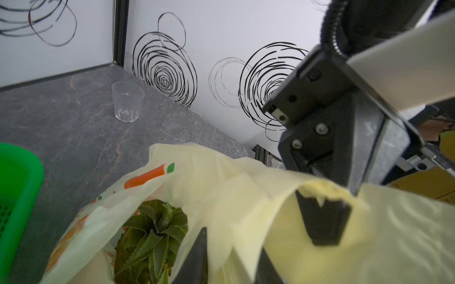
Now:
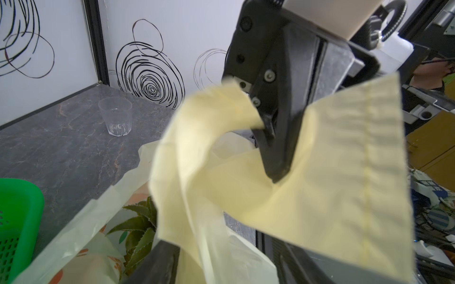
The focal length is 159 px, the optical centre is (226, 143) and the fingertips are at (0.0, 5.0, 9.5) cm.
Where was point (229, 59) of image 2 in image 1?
[280, 96]
